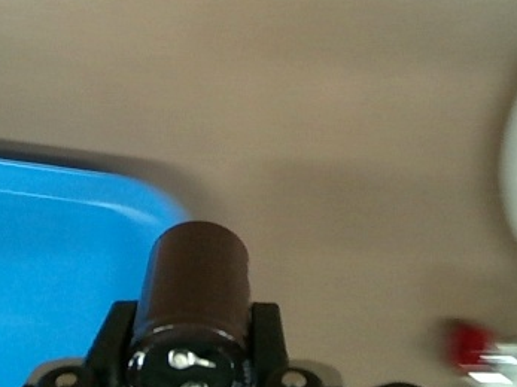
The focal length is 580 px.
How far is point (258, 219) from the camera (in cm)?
26.0
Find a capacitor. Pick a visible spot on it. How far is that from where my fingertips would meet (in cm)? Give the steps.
Where the fingertips would meet: pixel (193, 356), depth ≈ 16.4 cm
Capacitor: pixel (191, 320), depth ≈ 12.4 cm
Ahead = object depth − fingertip depth = 12.4 − 16.4 = -4.0 cm
Right of the fingertips ≈ 0.2 cm
Down from the fingertips ≈ -2.3 cm
Straight-line distance = √(ahead² + right² + down²) = √((-4.0)² + 0.2² + (-2.3)²) = 4.6 cm
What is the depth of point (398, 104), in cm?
25.0
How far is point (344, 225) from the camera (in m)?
0.262
